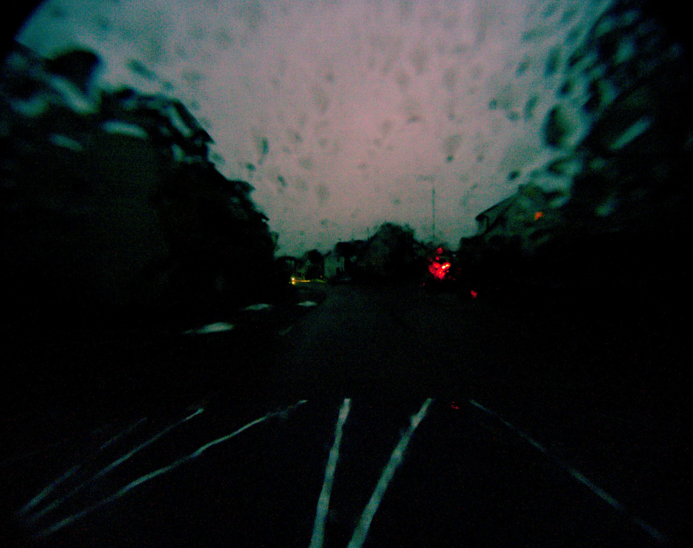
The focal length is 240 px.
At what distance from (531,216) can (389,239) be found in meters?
17.7

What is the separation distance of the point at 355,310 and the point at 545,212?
75.2 ft

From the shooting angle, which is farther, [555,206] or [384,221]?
[384,221]

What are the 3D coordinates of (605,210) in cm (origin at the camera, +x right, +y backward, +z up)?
(876, -827, 225)

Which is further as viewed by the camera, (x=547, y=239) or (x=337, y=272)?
(x=337, y=272)

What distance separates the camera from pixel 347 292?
20.8 m

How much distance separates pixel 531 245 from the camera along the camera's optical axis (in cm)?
2325

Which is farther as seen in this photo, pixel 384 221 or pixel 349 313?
pixel 384 221

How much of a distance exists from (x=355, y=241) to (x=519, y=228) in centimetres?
3632

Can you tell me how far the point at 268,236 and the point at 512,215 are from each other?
83.8 feet

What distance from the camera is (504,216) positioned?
936 inches

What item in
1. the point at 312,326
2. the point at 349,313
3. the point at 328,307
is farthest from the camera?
the point at 328,307

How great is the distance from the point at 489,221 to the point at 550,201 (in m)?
5.15

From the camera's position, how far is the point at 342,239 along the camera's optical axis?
45.7 meters

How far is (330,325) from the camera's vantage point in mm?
8268

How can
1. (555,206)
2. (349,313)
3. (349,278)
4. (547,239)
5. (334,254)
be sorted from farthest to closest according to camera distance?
(334,254)
(349,278)
(555,206)
(547,239)
(349,313)

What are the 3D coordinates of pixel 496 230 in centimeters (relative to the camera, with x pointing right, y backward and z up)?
(1475, -2419, 458)

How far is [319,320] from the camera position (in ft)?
31.1

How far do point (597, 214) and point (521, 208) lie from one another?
680 inches

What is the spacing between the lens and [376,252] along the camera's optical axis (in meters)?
37.6

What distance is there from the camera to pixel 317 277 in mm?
69500

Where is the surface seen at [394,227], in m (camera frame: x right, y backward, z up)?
(6.98, -36.59, 7.44)

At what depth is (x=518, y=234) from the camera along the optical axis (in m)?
23.6
